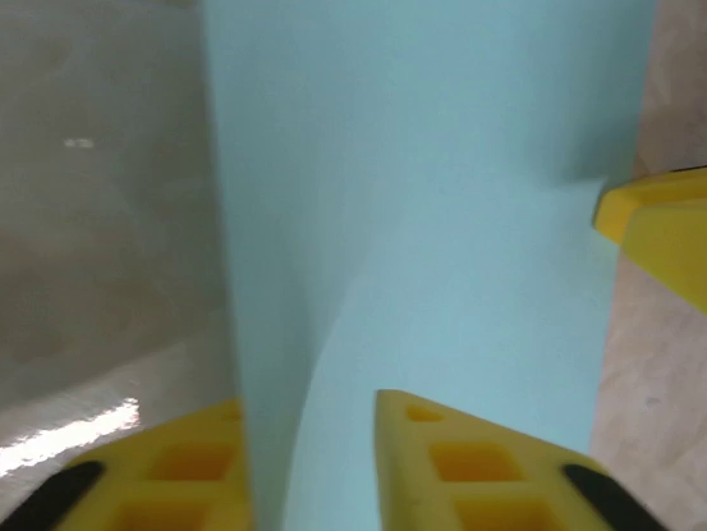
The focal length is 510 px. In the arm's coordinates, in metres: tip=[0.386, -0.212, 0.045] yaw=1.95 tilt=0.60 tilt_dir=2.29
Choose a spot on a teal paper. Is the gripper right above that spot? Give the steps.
Teal paper: pixel (426, 92)
Spot straight below the gripper: (275, 357)
Gap right in the picture ≈ 0.042 m
Gap up in the picture ≈ 0.057 m
Picture right, in the arm's axes = (cos(yaw), sin(yaw)) = (cos(1.95), sin(1.95)) = (-0.370, 0.929)
Picture up, in the arm's axes = (-sin(yaw), cos(yaw)) = (-0.929, -0.370)
Move = gap right * picture right + gap up * picture up = 0.042 * (-0.370, 0.929) + 0.057 * (-0.929, -0.370) = (-0.068, 0.018) m
New position = tip + move = (0.386, -0.212) + (-0.068, 0.018) = (0.318, -0.194) m
Length of the move = sqrt((-0.068)^2 + 0.018^2) = 0.070 m
Lined up (within 0.02 m)? 0.070 >= 0.02, so no
